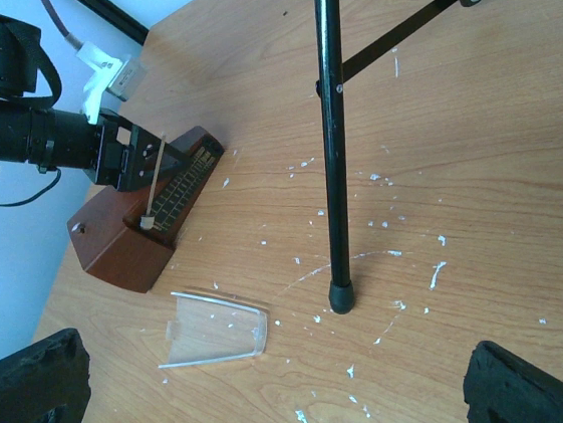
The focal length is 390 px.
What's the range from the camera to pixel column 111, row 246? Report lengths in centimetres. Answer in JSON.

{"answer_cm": 41.4}

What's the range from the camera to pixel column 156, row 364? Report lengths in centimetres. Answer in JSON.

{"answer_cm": 42.5}

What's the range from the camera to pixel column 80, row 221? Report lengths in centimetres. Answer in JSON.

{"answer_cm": 46.1}

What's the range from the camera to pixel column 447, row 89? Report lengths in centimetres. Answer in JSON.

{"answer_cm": 30.6}

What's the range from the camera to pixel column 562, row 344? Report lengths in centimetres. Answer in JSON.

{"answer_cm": 20.7}

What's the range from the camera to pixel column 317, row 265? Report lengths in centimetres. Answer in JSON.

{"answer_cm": 32.9}

